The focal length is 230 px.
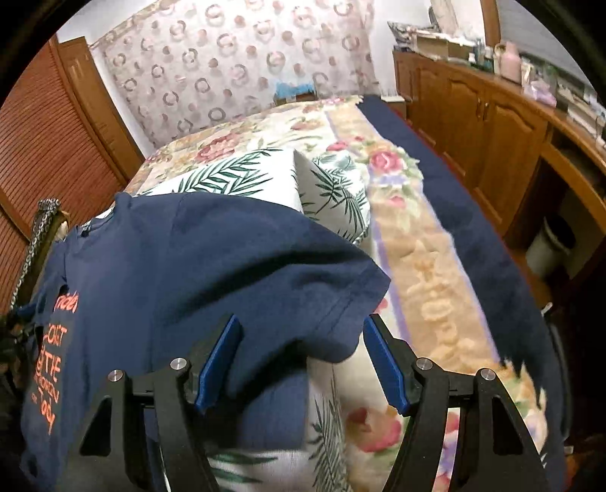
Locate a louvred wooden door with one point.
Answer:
[49,144]

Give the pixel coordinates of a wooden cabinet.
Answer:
(492, 125)

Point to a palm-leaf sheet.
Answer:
(333, 189)

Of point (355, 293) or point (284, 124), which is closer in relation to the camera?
point (355, 293)

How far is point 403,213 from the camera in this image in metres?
0.426

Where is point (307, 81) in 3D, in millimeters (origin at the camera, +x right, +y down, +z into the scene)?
(48, -1407, 1456)

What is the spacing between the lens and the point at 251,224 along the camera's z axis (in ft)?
0.433

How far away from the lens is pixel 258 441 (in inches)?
2.87

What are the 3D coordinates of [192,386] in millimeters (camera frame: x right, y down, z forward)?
(-34, 40, 60)

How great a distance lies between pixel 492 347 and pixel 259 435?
0.342 meters

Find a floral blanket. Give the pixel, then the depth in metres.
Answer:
[417,265], 0.350 metres

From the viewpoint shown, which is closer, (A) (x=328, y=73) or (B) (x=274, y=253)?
(B) (x=274, y=253)

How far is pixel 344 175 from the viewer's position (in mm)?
551

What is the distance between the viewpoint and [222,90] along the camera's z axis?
1458 millimetres

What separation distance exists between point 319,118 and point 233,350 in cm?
103.8

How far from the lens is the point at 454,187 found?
1.487ft

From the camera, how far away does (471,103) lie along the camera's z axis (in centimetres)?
71.7

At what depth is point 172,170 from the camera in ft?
2.850

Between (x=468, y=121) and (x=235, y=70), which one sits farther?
(x=235, y=70)

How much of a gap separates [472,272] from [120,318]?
0.453 meters

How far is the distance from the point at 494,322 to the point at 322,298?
12.95 inches
